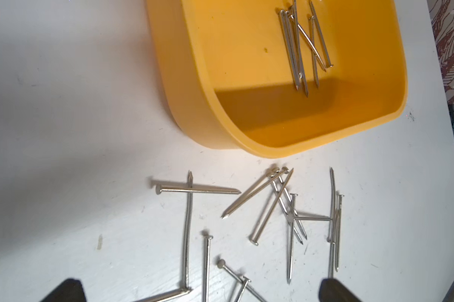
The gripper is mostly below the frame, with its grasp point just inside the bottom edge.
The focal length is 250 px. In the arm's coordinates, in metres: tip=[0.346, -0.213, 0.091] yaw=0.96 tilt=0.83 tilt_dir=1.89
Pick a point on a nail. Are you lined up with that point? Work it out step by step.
Nail: at (221, 264)
Spot straight below the gripper: (136, 249)
Offset right in the picture ≈ 0.063 m
Offset up in the picture ≈ -0.016 m
Picture right, in the arm's axes = (cos(yaw), sin(yaw)) = (cos(0.96), sin(0.96)) = (0.574, 0.819)
Picture up, in the arm's axes = (-sin(yaw), cos(yaw)) = (-0.819, 0.574)
Move = offset right × picture right + offset up × picture up = 0.063 × (0.574, 0.819) + (-0.016) × (-0.819, 0.574) = (0.049, 0.042) m
Goal = tip + move = (0.346, -0.213) + (0.049, 0.042) = (0.395, -0.171) m
Distance to move = √(0.049² + 0.042²) = 0.065 m
Lined up (within 0.02 m)? 0.065 ≥ 0.02, so no
